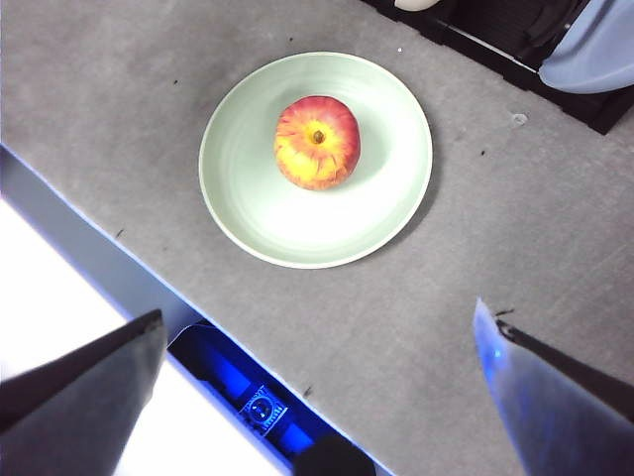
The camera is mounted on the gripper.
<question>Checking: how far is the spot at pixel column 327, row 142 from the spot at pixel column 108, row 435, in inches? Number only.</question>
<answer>10.8</answer>
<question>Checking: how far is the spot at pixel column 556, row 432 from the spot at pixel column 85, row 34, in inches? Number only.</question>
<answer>21.5</answer>
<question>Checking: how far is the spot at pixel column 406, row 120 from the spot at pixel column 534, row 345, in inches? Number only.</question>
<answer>12.3</answer>
